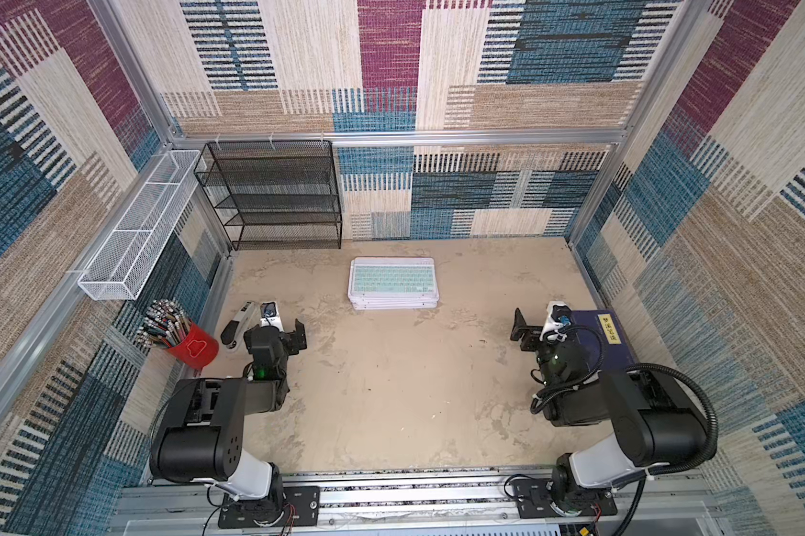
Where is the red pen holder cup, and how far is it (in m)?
(198, 349), 0.898 m
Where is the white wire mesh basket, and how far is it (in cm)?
(126, 258), 73.3 cm
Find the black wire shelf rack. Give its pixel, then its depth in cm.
(265, 194), 112.0 cm
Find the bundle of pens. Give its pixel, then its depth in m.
(166, 323), 0.833 m
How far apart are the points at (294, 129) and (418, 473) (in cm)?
89.5
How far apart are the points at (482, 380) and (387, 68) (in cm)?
79.0
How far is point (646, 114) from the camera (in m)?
0.90
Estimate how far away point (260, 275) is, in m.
1.15
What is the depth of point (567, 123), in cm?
95.8
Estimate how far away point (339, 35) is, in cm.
77.7
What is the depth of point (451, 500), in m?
0.77
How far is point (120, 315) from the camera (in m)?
0.78
